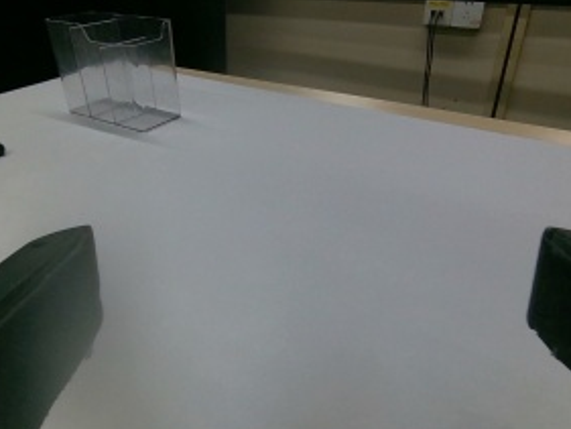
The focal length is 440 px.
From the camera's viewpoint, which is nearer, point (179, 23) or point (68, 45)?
point (68, 45)

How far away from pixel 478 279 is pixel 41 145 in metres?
0.398

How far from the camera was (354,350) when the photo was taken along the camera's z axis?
20.9 cm

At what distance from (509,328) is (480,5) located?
1.343 meters

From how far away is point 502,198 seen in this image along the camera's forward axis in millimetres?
328

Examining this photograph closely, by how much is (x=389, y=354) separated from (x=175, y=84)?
362mm

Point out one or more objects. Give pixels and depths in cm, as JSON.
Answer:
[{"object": "organizer", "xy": [118, 72], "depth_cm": 41.9}]

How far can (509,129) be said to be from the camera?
1.608ft

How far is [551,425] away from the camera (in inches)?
6.93

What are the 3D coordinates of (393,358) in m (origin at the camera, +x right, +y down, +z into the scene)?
(0.049, 0.066, 0.205)

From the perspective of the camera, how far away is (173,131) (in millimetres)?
447

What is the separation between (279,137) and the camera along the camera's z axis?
43.1cm

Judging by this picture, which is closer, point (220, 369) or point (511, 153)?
point (220, 369)

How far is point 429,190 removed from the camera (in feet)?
1.113

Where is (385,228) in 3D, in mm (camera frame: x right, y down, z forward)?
(66, 9, 296)

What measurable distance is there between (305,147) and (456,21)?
117.6 cm

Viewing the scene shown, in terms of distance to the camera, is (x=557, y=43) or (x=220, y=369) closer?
(x=220, y=369)

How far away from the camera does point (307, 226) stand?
0.978 ft
